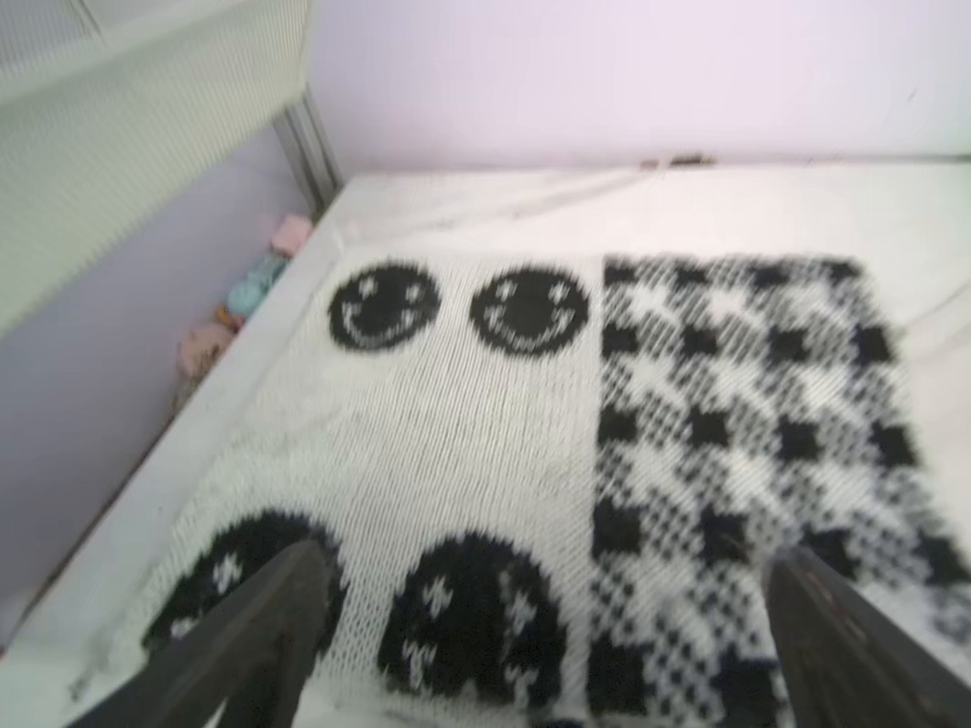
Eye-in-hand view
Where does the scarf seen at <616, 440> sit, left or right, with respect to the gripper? right
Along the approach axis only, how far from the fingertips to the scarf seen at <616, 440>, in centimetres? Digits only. 12.3
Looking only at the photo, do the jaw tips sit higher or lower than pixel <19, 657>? higher
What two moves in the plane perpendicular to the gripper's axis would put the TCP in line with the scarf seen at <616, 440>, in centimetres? right: 3.2, down: 7.6
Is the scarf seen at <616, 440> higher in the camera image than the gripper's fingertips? yes
